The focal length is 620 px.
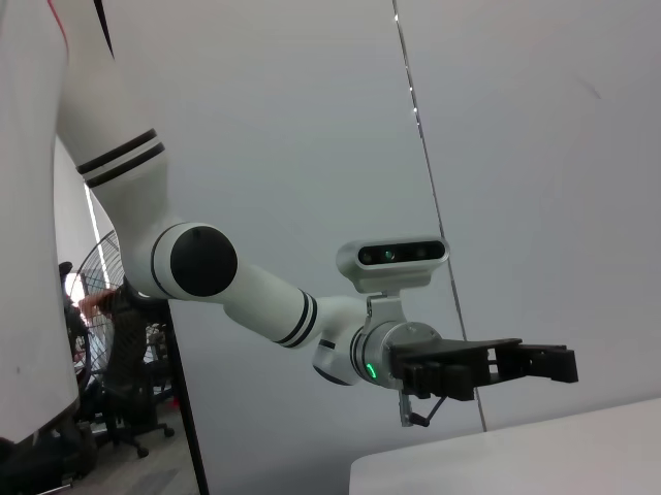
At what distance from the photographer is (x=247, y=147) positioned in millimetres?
874

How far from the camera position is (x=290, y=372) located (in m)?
0.876

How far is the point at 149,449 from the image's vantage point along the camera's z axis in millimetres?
3211

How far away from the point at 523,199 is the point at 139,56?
56.5cm

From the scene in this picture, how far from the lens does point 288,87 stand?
87.1cm

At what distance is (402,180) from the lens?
0.872 meters

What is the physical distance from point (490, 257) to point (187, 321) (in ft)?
1.416

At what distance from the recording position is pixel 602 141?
2.826ft

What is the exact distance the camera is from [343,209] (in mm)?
875

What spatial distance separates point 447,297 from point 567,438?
0.759ft

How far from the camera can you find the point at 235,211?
877mm

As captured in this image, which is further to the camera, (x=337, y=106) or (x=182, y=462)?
(x=182, y=462)

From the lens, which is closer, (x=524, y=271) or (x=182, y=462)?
(x=524, y=271)

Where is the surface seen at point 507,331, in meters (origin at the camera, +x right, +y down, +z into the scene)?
(0.237, 0.115, 0.870)

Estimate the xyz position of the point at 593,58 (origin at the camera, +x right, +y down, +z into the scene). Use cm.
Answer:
(34.7, -25.9, 85.6)

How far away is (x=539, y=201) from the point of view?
0.867 m

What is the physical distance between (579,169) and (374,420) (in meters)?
0.447

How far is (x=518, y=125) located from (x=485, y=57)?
0.104 m

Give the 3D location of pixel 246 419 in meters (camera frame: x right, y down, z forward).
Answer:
(-0.127, 0.239, 0.877)

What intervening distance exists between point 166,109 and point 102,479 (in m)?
2.518
